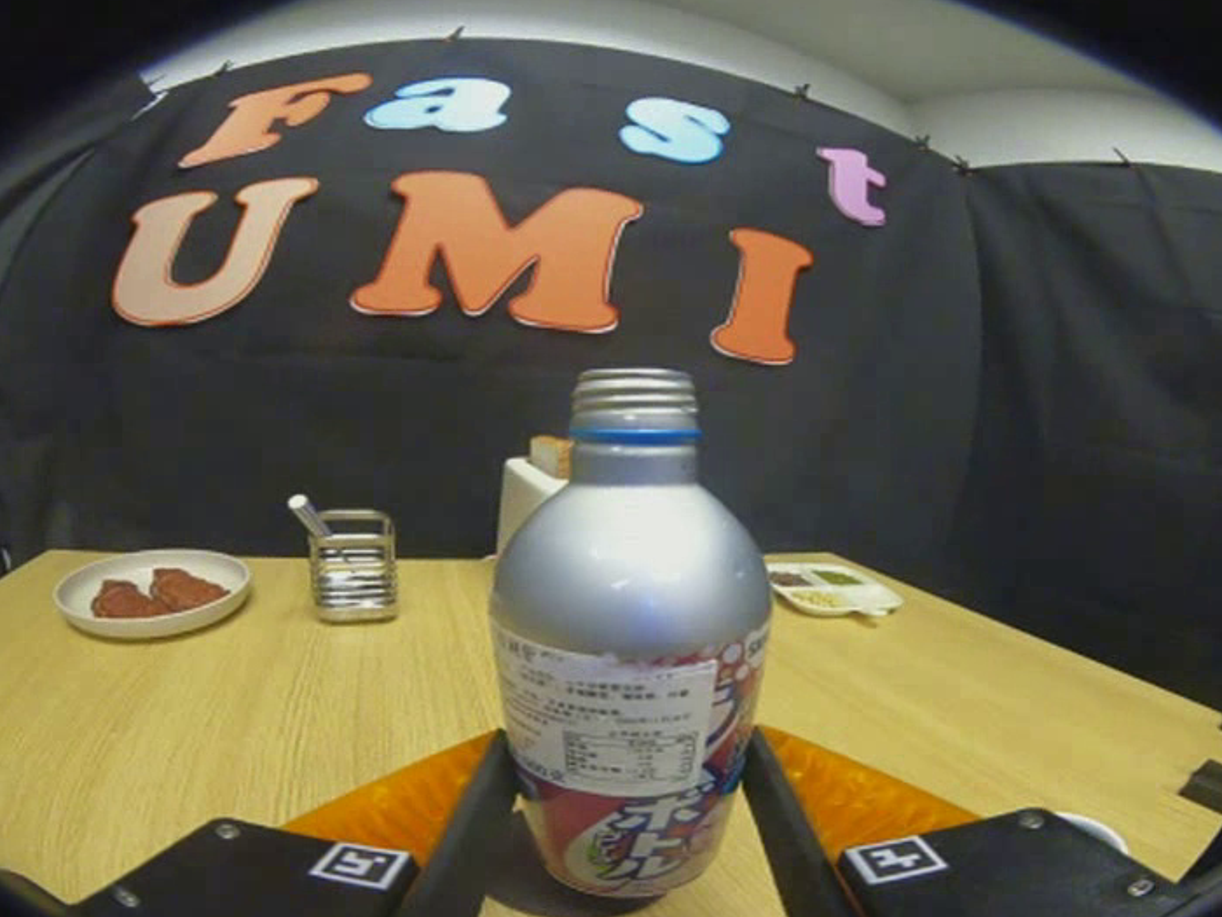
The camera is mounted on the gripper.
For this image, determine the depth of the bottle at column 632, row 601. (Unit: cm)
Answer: approx. 10.4cm
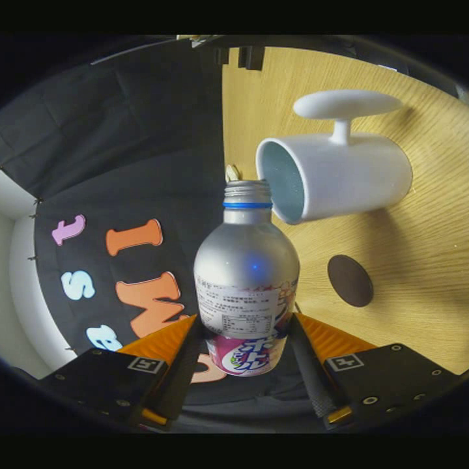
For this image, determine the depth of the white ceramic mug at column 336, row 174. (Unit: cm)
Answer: approx. 8.7cm
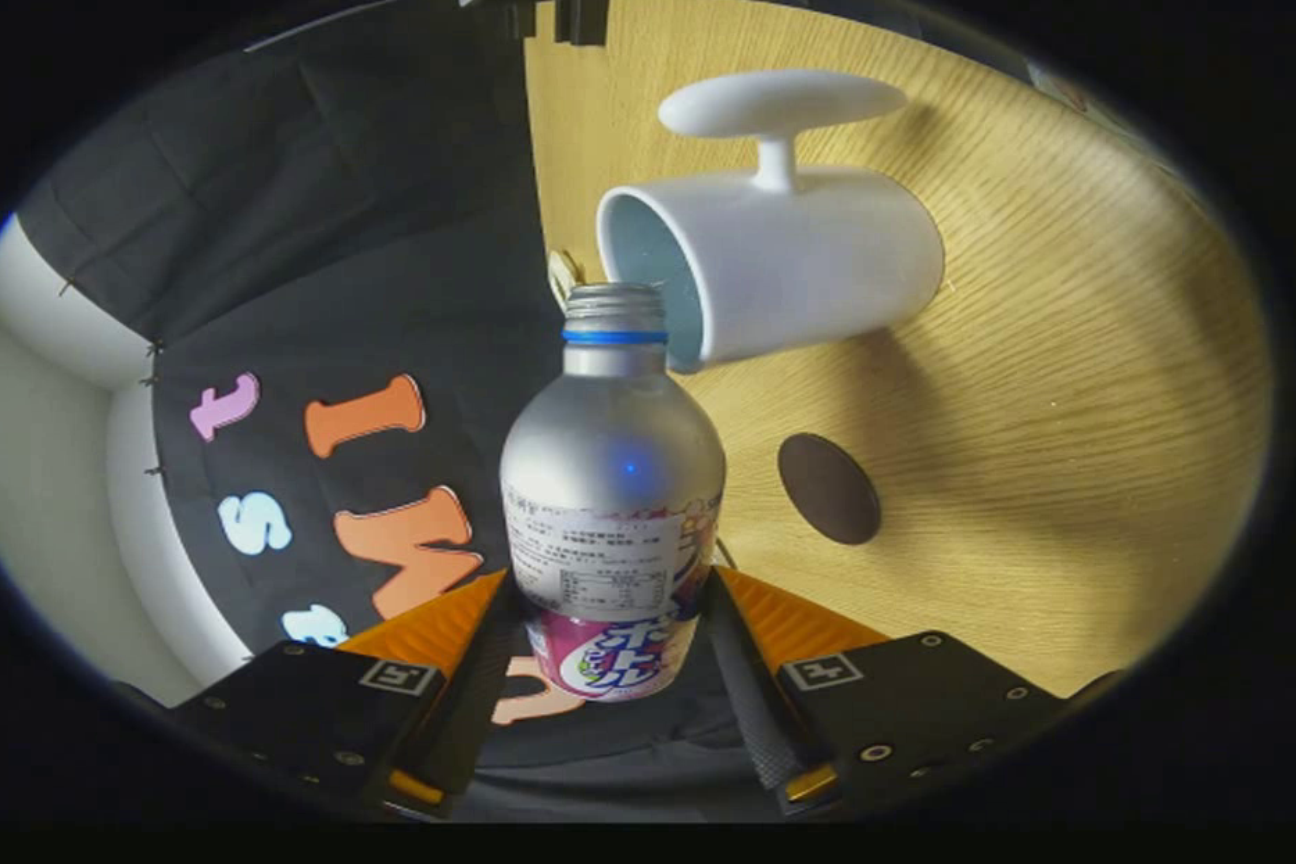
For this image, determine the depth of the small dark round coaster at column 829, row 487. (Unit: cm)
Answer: approx. 20.4cm
